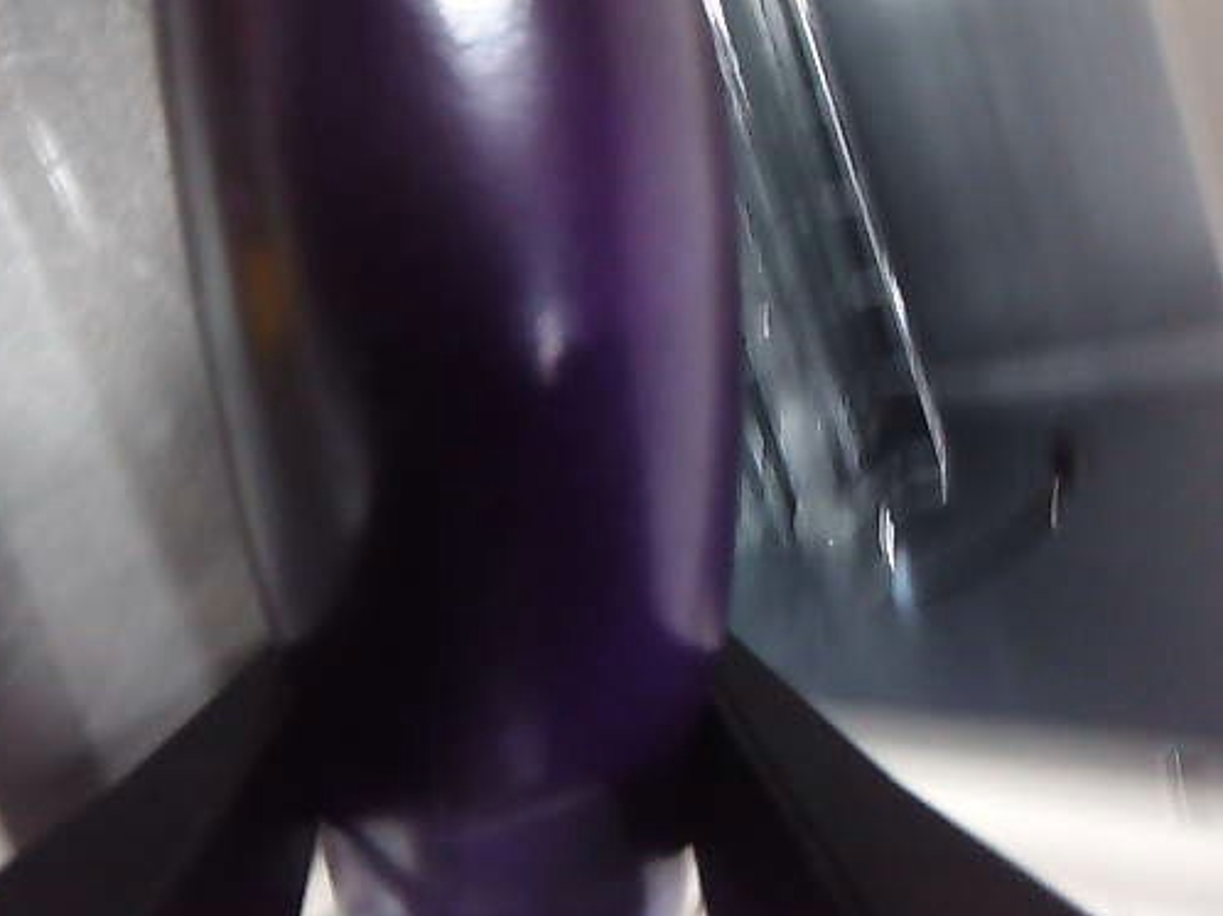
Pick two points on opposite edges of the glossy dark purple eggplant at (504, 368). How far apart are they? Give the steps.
True size ≈ 4.3 cm
Edges: (222, 407), (738, 336)
Apparent size = √((738 - 222)² + (407 - 336)²) = 521 px
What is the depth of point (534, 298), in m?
0.078
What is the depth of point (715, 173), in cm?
8.7
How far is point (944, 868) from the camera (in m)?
0.073
